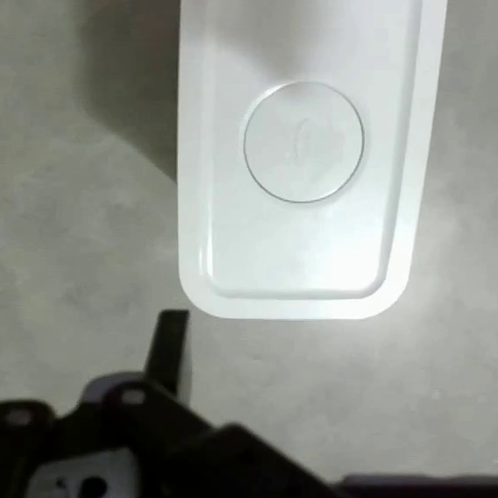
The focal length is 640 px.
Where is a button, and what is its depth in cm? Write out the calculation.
Pixel: (303, 143)
Opposite edges: (259, 183), (348, 100)
Size in the image = sqrt((348 - 259)^2 + (183 - 100)^2) = 122 px
Physical size ≈ 5.0 cm
Depth = focal length * physical size / size in the image = 640 * 5.0 / 122 = 26.2 cm
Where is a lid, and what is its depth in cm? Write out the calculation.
Pixel: (293, 251)
Opposite edges: (178, 128), (430, 133)
Size in the image = sqrt((430 - 178)^2 + (133 - 128)^2) = 252 px
Physical size ≈ 10.6 cm
Depth = focal length * physical size / size in the image = 640 * 10.6 / 252 = 26.9 cm
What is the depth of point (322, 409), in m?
0.509
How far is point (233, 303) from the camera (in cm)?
28.7
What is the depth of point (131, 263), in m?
0.454
